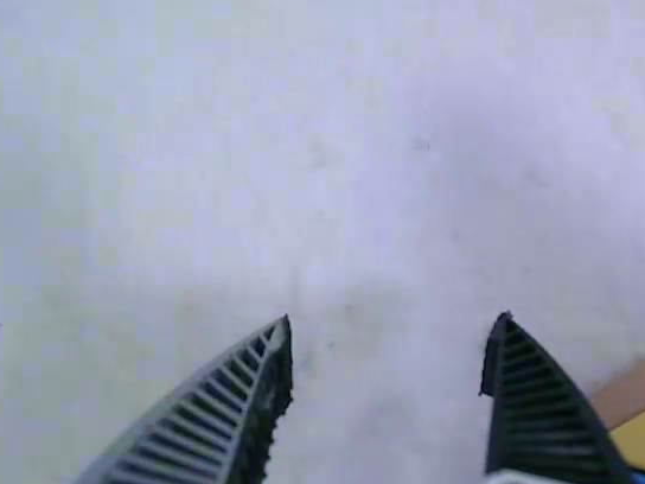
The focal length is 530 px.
Which sits closer to the camera, the point at x=117, y=119 or the point at x=592, y=237, in this frame? Tell me briefly.
=> The point at x=592, y=237 is nearer.
So how far away from us is the point at x=37, y=88 in this picture? Roughly is fine. Tell me briefly.
=> The depth is 0.21 m.
i need the depth for the point at x=168, y=21
Roughly is fine. Tell me briefly.
=> I'd estimate 0.21 m.
